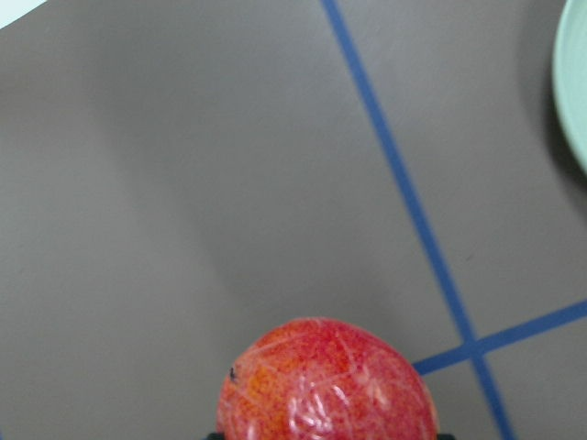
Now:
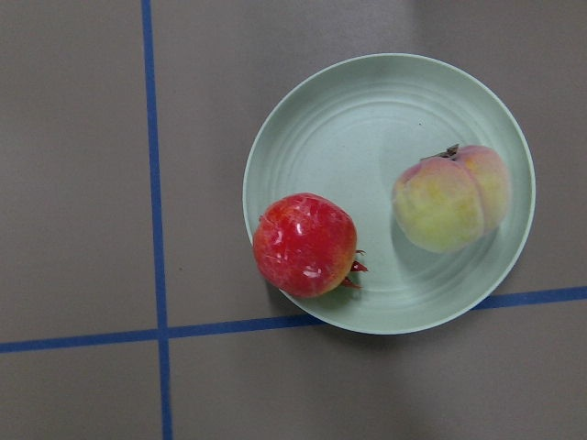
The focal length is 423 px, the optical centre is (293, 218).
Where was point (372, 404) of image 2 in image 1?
out of view
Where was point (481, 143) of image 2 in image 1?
out of view
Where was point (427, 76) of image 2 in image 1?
out of view
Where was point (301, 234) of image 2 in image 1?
out of view
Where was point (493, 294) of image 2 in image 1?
out of view
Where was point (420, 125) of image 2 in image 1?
out of view
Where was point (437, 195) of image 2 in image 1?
out of view
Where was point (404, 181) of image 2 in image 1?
out of view
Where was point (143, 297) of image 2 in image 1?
[429, 310]
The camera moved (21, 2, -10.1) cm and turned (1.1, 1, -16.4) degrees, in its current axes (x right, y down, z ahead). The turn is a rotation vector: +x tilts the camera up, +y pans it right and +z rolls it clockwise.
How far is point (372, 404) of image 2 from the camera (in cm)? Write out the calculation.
In image 1: out of view, so can't triangulate
Estimated depth ≈ 35.5 cm
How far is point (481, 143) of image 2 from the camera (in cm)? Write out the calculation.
In image 1: out of view, so can't triangulate
Estimated depth ≈ 34.7 cm
